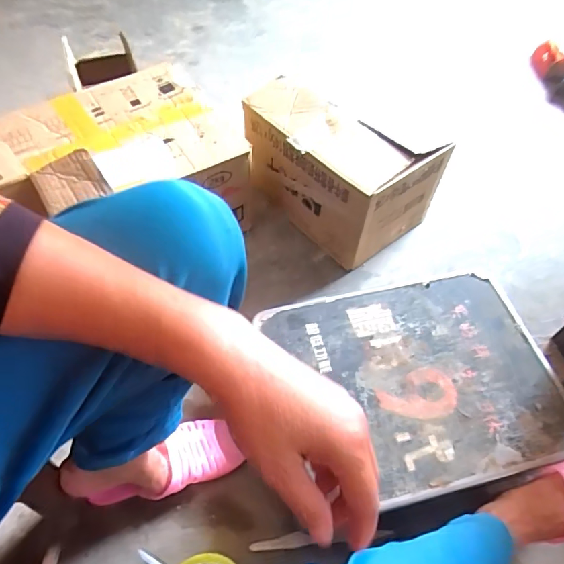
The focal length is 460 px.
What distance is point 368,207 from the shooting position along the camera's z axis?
743mm

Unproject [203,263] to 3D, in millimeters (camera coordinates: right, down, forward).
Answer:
(-57, -13, 335)

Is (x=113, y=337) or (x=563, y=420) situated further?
(x=563, y=420)

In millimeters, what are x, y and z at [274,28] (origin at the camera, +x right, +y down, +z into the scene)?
(-20, -714, 1301)

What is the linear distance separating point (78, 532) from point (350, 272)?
1.942 ft

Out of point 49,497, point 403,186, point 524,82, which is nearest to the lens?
point 49,497

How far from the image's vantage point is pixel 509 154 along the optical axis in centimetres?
116.7

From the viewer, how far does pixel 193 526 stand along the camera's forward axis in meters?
0.63

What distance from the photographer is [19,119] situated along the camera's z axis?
79.3 centimetres

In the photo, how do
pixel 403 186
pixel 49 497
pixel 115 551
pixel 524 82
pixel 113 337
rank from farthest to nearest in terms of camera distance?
pixel 524 82, pixel 403 186, pixel 115 551, pixel 49 497, pixel 113 337

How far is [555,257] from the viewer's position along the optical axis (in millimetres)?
920

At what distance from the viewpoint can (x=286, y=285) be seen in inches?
34.68

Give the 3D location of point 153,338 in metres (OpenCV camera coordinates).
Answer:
(-0.070, 0.031, 0.250)

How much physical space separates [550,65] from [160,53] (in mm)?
1079

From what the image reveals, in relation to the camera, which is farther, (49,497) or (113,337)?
(49,497)

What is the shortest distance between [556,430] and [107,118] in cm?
84.9

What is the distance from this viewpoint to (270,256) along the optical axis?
2.967 ft

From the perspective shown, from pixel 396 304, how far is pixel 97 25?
1.19 metres

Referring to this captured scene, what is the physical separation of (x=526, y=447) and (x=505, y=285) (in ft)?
1.16

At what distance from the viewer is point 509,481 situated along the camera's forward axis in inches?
23.22

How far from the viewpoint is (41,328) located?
259 millimetres

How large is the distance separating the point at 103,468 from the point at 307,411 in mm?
382

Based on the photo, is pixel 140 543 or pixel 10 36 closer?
pixel 140 543
